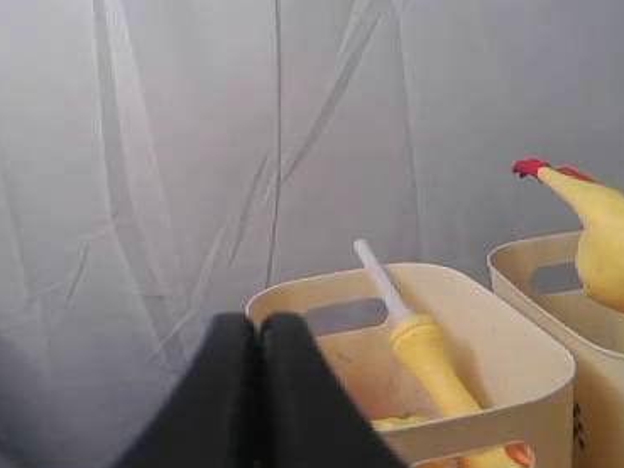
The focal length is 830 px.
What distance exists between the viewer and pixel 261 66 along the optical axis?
815 millimetres

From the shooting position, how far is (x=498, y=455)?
594mm

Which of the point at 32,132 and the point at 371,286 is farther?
the point at 32,132

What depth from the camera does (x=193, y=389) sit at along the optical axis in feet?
0.31

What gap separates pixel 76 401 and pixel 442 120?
49.3 cm

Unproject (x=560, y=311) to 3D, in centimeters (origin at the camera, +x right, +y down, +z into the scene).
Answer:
(22.0, 6.7, 77.5)

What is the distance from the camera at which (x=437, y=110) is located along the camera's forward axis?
86.8 centimetres

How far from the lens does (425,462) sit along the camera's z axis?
0.49 m

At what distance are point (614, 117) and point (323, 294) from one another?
15.97 inches

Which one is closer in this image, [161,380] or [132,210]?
[132,210]

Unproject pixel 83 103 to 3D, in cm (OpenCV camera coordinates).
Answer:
(-22.2, -12.6, 79.1)

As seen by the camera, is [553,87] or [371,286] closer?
[371,286]

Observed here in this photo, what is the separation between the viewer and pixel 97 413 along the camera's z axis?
0.92m

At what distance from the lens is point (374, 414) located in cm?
74.7

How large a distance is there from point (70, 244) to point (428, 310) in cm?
36.8

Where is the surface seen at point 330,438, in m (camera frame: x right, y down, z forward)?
(0.002, 0.020, 0.086)

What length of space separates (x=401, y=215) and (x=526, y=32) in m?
0.23

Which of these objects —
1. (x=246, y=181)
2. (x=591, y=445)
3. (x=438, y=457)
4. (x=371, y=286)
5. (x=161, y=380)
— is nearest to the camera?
(x=438, y=457)

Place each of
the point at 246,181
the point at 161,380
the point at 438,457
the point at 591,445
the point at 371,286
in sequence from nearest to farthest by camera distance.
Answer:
1. the point at 438,457
2. the point at 591,445
3. the point at 371,286
4. the point at 246,181
5. the point at 161,380

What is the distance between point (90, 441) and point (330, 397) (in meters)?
0.90

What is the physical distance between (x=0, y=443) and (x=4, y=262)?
261 mm

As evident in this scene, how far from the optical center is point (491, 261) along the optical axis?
2.382ft

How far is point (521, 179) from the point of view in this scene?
2.979 ft
